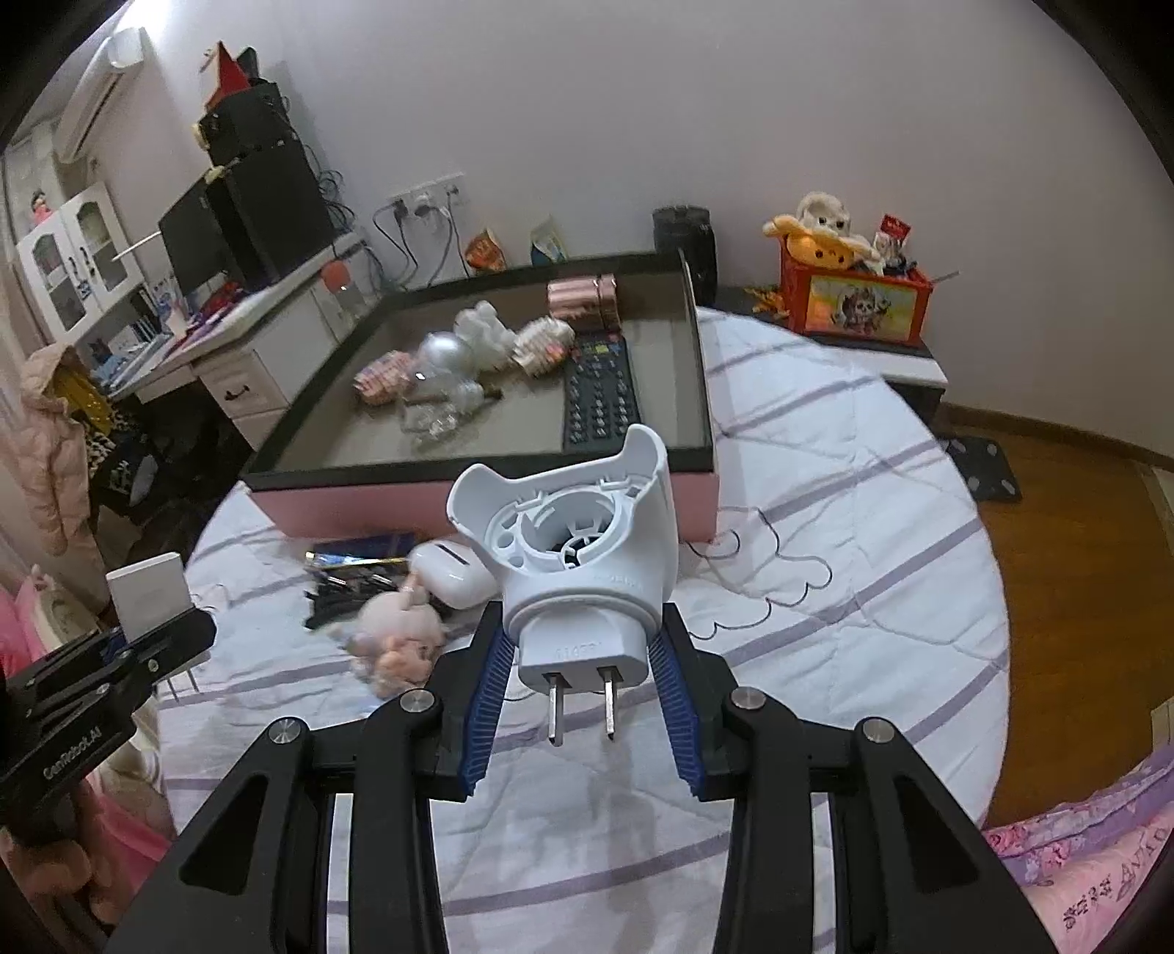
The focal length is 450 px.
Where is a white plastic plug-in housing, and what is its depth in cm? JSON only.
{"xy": [577, 544], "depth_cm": 11.1}
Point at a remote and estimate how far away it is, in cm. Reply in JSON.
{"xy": [596, 379], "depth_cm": 28.0}
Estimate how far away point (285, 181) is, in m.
0.77
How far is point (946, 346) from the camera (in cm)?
92.7
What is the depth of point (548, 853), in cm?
13.2
